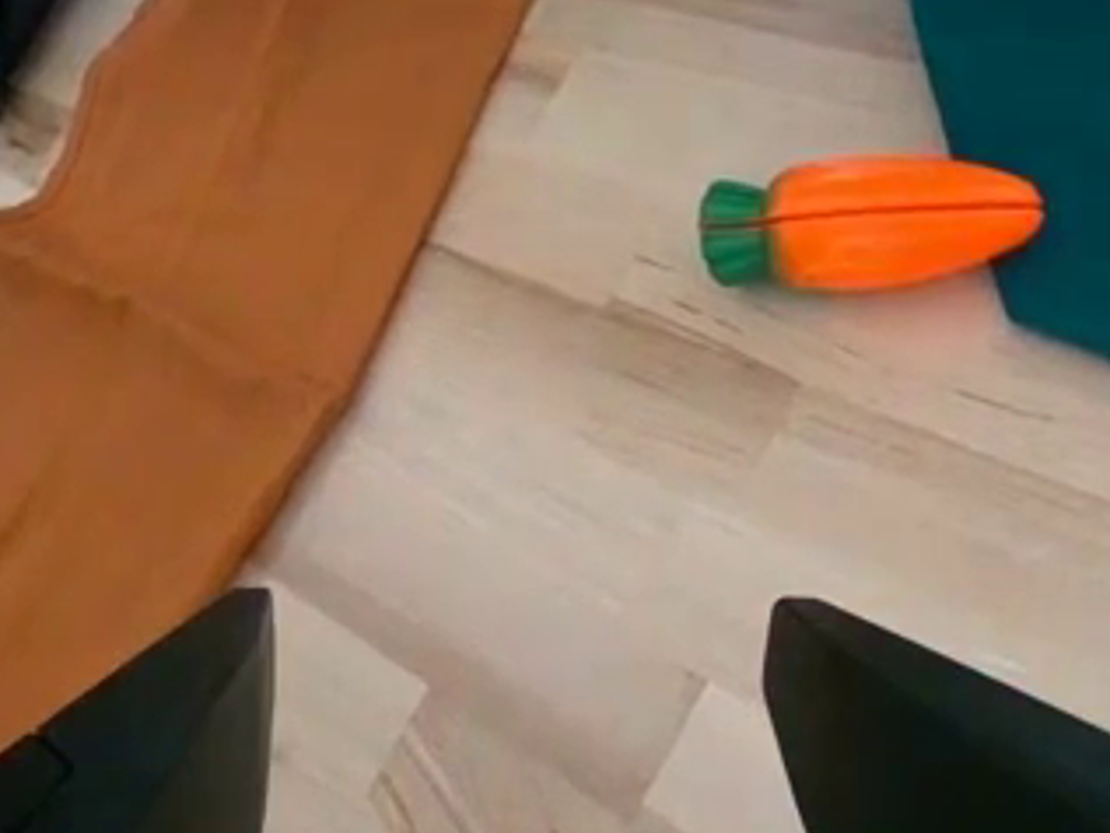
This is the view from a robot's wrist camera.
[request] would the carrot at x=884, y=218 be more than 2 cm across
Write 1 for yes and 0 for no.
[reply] 1
